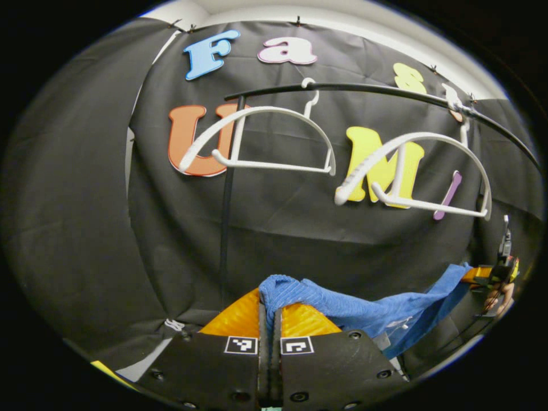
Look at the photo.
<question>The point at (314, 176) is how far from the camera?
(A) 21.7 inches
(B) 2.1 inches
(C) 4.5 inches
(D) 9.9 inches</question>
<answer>A</answer>
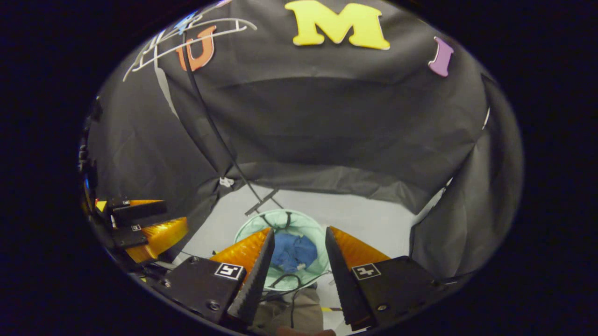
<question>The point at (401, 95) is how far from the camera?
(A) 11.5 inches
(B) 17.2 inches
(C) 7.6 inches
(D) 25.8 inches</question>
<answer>B</answer>
